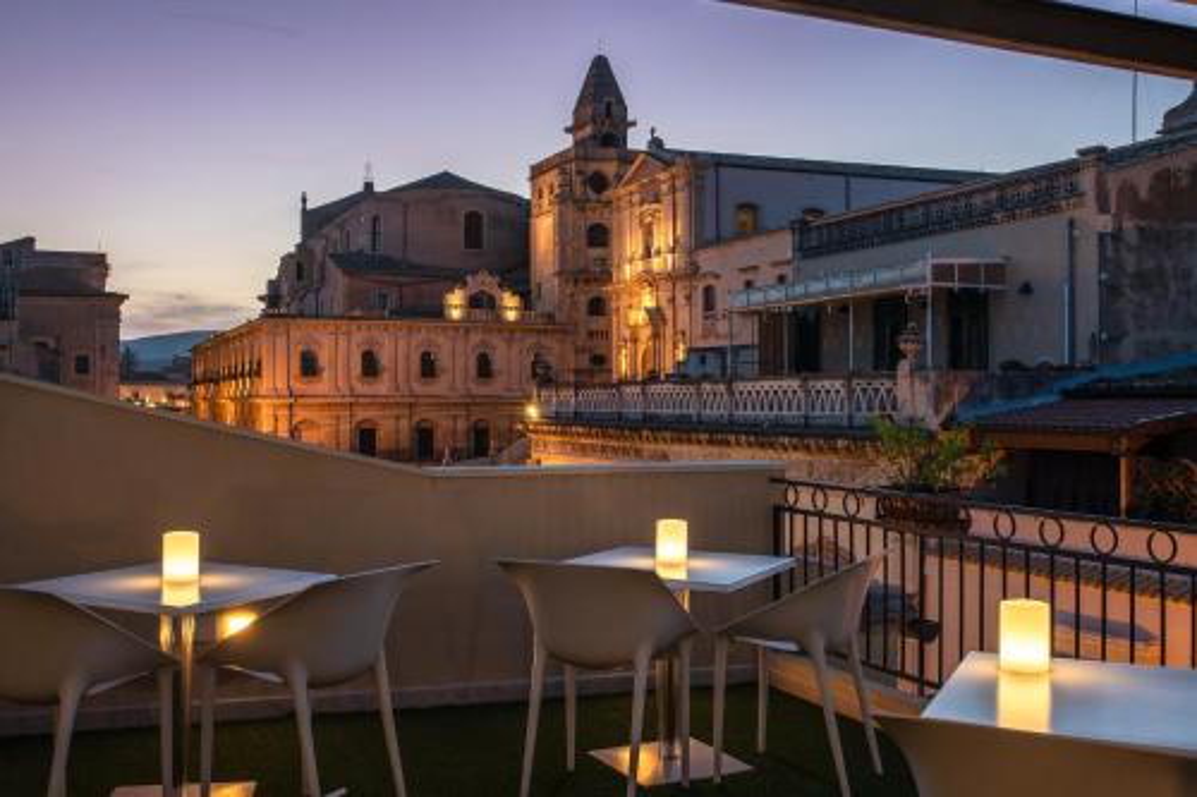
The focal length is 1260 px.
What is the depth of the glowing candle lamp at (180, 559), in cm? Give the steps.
Edge pixels: (180, 530), (180, 582)
True size ≈ 21.9 cm
Size in pixels = 582 - 530 = 52 px
Depth = focal length × true size / size in pixels = 1260 × 21.9 / 52 = 530.7 cm
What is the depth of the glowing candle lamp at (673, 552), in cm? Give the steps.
Edge pixels: (672, 518), (672, 578)
True size ≈ 28.1 cm
Size in pixels = 578 - 518 = 60 px
Depth = focal length × true size / size in pixels = 1260 × 28.1 / 60 = 590.1 cm
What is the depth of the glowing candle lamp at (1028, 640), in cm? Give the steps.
Edge pixels: (1024, 598), (1024, 674)
True size ≈ 22.0 cm
Size in pixels = 674 - 598 = 76 px
Depth = focal length × true size / size in pixels = 1260 × 22.0 / 76 = 364.7 cm
